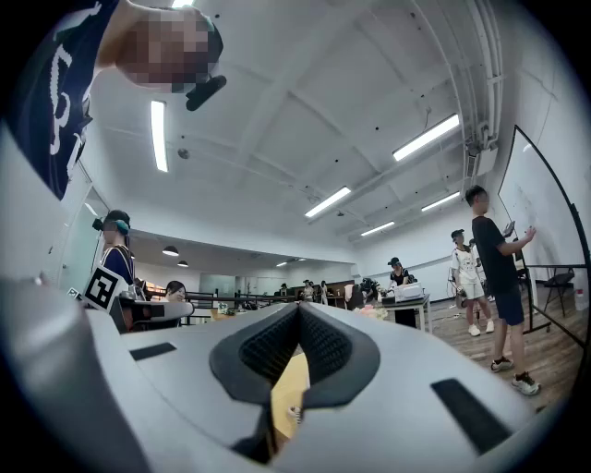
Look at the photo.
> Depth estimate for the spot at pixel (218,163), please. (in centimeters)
294.5
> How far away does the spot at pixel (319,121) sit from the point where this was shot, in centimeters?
225.4
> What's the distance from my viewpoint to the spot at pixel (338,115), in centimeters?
210.4
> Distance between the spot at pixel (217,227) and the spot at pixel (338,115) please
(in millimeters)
3697
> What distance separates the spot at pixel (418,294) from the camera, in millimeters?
1707
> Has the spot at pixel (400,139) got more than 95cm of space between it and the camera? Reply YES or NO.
YES
